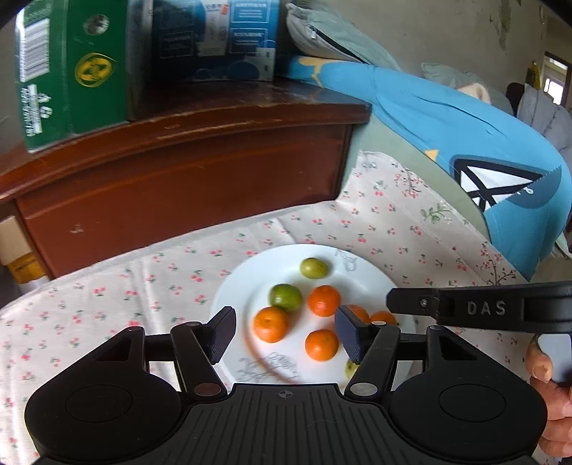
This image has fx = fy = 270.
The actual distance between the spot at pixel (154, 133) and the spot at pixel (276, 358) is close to 0.235 metres.
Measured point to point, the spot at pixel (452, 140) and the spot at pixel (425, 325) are 0.219 metres apart.
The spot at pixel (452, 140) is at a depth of 0.250 metres.
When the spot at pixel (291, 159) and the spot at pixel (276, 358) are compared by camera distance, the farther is the spot at pixel (291, 159).
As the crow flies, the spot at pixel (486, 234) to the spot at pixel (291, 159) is 0.264 metres.
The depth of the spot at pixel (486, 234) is 0.244 metres.
